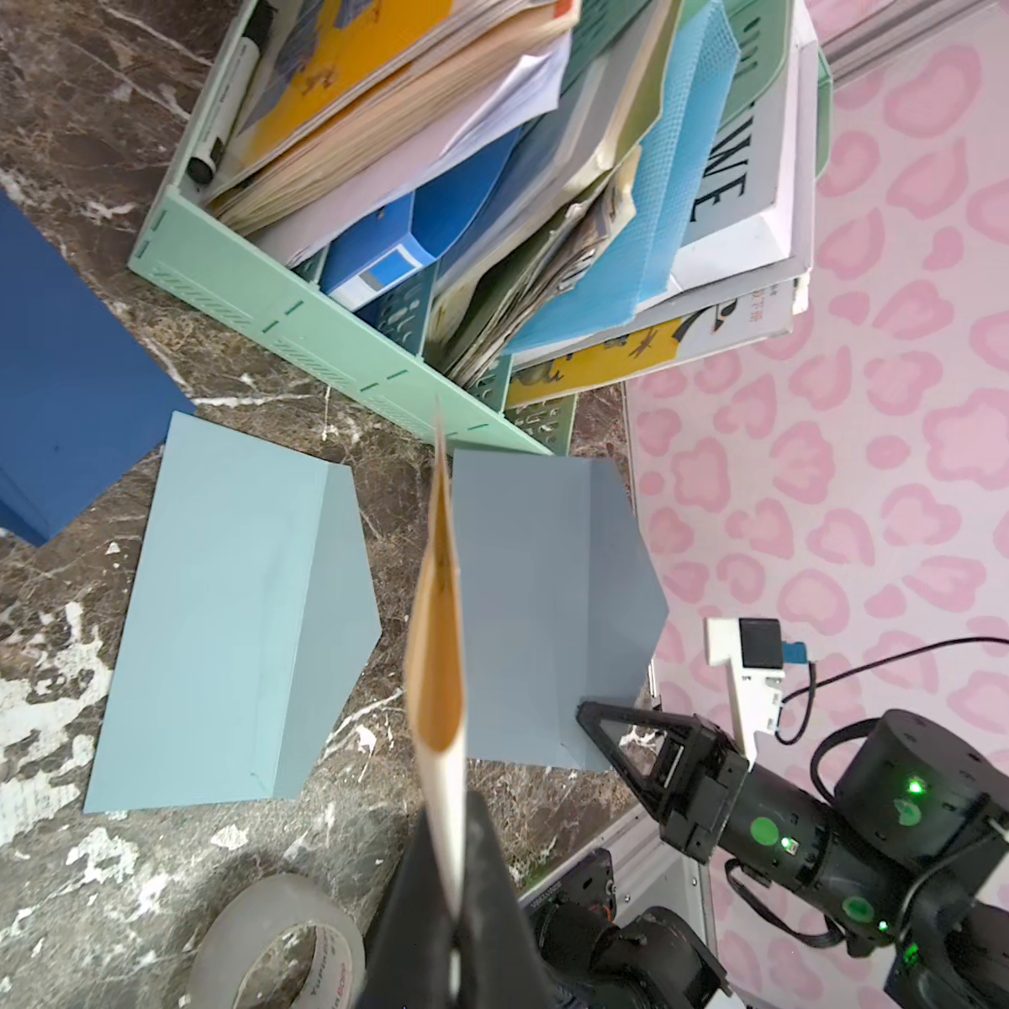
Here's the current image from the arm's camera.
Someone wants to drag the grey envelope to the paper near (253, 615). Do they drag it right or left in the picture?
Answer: Left.
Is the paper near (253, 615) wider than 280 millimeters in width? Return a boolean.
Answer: False
